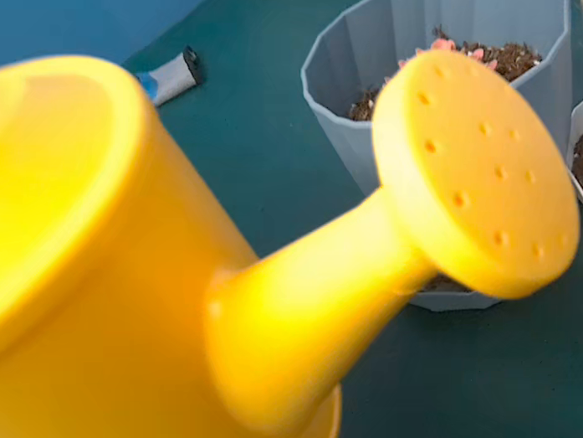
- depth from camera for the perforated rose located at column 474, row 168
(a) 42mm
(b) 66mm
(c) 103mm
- (c)
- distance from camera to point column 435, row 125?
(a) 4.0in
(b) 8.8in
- (a)
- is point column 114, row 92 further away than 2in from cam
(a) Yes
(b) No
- (a)
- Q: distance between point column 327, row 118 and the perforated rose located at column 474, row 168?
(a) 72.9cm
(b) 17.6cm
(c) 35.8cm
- (b)
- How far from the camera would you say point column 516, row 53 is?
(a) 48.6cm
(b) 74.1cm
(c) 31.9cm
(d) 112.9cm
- (c)
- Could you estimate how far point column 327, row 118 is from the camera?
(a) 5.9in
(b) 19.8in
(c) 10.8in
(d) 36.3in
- (c)
